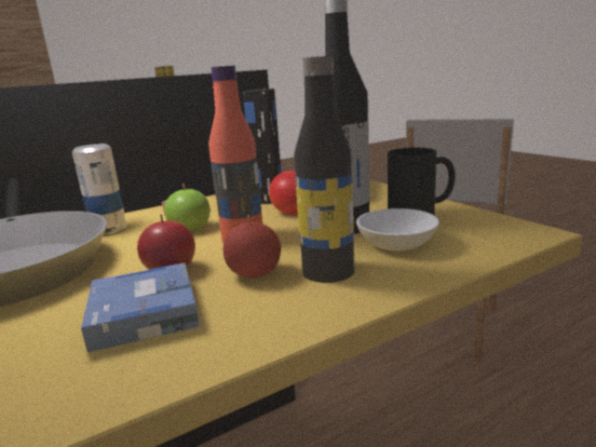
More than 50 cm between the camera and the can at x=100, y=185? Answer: yes
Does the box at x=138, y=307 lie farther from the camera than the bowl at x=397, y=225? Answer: no
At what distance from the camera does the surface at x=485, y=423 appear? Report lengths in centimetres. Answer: 139.5 cm
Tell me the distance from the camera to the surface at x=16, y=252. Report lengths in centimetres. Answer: 62.8 cm
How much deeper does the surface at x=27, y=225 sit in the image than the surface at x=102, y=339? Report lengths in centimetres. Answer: 26.6 cm
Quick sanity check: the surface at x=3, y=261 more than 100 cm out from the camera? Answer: no
